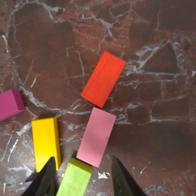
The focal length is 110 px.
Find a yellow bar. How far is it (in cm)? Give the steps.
Position in the image: (46, 142)
Endpoints: (33, 145), (59, 143)
Apparent span = sqrt((59 - 33)**2 + (145 - 143)**2) = 26 px
True span ~ 3.2 cm
Distance = focal length * true span / apparent span = 110 * 3.2 / 26 = 13.5 cm
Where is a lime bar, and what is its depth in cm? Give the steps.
Position in the image: (75, 176)
Endpoints: (63, 176), (87, 185)
Apparent span = sqrt((87 - 63)**2 + (185 - 176)**2) = 26 px
True span ~ 3.0 cm
Distance = focal length * true span / apparent span = 110 * 3.0 / 26 = 12.7 cm
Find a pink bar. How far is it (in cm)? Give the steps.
Position in the image: (96, 135)
Endpoints: (84, 133), (107, 141)
Apparent span = sqrt((107 - 84)**2 + (141 - 133)**2) = 24 px
True span ~ 2.9 cm
Distance = focal length * true span / apparent span = 110 * 2.9 / 24 = 13.3 cm
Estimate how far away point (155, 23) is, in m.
0.146
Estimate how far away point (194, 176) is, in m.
0.132
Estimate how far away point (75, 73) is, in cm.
15.2
